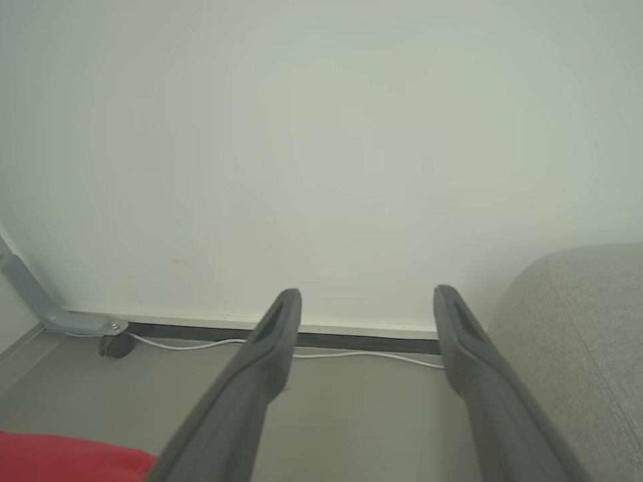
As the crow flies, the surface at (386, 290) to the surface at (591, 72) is 430 mm.
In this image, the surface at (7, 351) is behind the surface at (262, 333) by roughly 642 mm.
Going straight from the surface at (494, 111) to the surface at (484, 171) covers 79 mm.
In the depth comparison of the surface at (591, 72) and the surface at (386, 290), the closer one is the surface at (591, 72).
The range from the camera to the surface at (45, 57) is 533 mm.
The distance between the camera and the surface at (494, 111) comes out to 417 mm.
